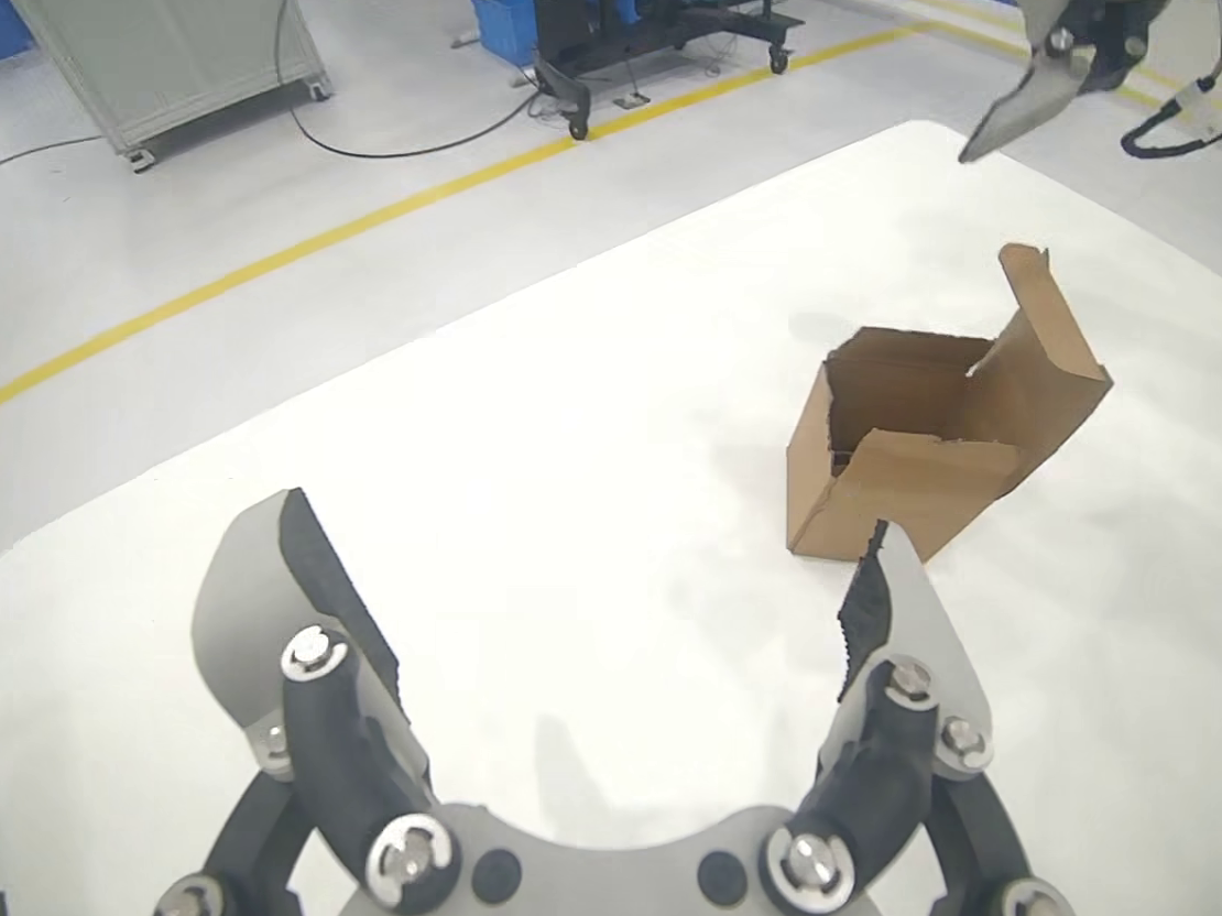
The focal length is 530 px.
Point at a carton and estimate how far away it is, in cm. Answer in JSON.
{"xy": [914, 413], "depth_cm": 30.4}
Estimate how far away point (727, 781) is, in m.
0.256
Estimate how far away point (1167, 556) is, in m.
0.307
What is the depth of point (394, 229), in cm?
167.5
